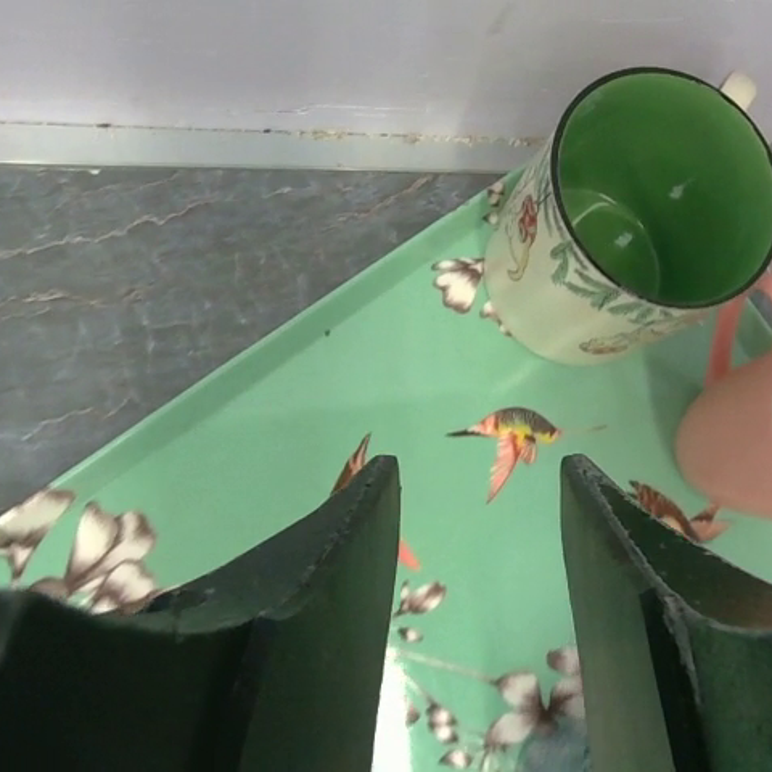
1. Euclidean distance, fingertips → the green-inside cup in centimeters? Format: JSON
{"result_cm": 24.0}
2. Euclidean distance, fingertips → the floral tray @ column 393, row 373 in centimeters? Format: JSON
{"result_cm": 20.3}
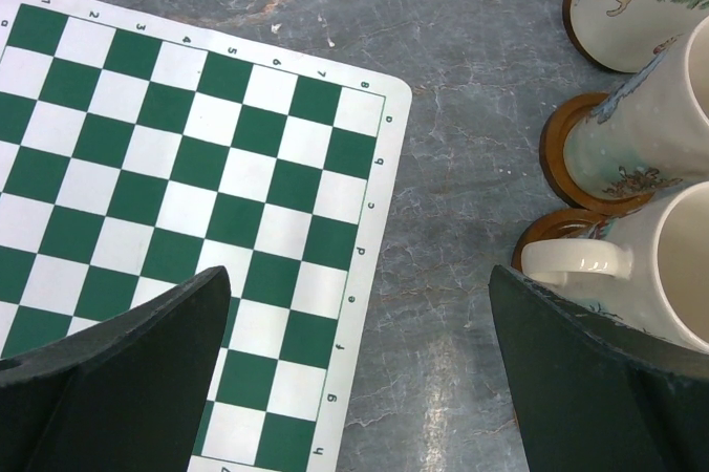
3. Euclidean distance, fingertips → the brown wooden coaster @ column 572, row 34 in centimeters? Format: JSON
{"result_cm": 36.9}
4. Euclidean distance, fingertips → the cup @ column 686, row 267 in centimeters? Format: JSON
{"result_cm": 25.5}
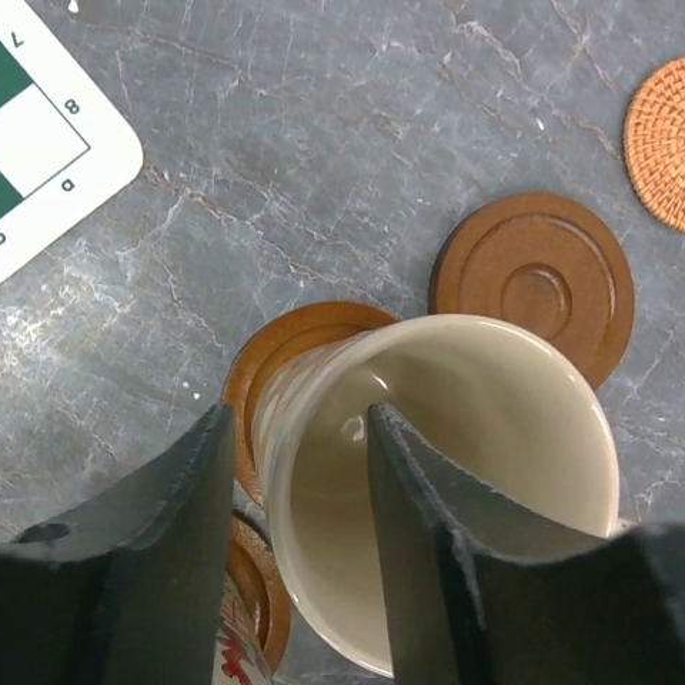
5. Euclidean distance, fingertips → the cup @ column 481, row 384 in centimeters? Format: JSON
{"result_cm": 6.8}
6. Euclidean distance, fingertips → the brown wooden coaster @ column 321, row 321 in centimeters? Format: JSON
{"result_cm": 14.1}
